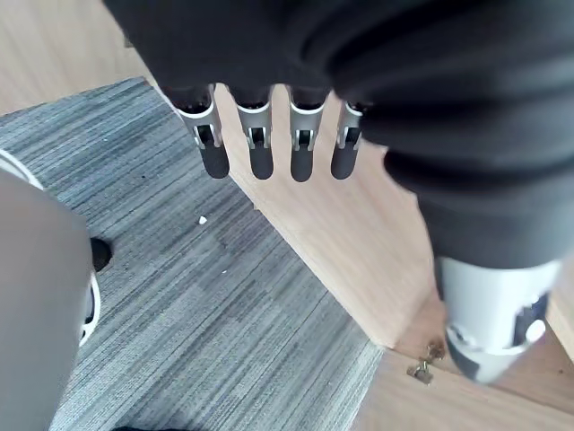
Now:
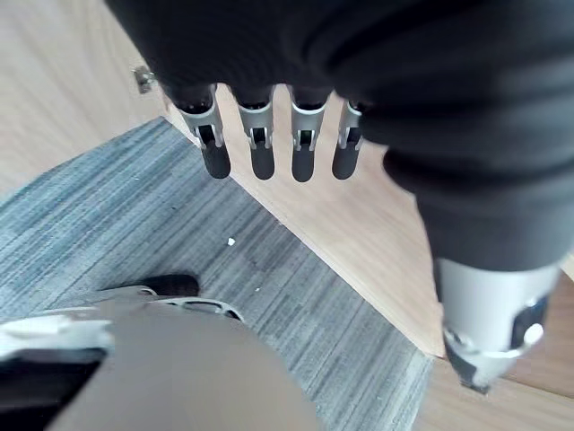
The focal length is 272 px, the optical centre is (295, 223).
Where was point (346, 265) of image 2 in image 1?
[315, 256]
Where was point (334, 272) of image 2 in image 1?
[302, 262]
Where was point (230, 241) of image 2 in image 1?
[202, 219]
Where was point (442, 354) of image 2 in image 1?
[393, 346]
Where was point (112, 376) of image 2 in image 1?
moved
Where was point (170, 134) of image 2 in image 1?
[149, 97]
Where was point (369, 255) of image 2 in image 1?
[338, 249]
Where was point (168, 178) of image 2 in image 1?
[140, 144]
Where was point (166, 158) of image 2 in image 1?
[140, 122]
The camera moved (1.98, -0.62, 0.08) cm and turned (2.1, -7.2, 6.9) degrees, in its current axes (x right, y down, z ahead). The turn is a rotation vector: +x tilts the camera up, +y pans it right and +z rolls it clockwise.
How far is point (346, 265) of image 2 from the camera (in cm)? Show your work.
Same point in image 1: (315, 256)
Lens distortion: small
With the camera's turn undone = (315, 256) rotated by (-2.1, 7.2, -6.9) degrees = (355, 262)
Parallax in x = 355 - 346 = 9 px, too small to triangulate
Depth ≈ 62.4 cm
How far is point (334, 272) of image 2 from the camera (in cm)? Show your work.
Same point in image 1: (302, 262)
Lens distortion: small
With the camera's turn undone = (302, 262) rotated by (-2.1, 7.2, -6.9) degrees = (342, 270)
Parallax in x = 342 - 334 = 8 px, too small to triangulate
Depth ≈ 66.6 cm
